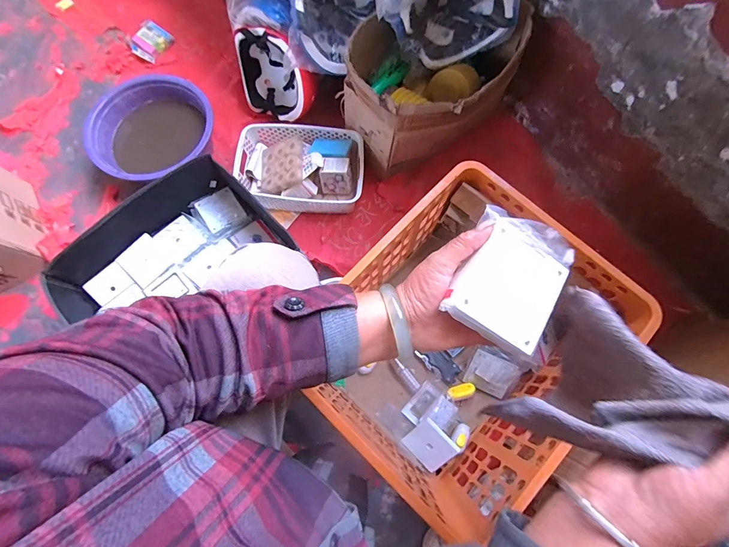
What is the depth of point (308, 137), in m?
0.82
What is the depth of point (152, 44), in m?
1.02
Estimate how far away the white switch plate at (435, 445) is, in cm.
70.6
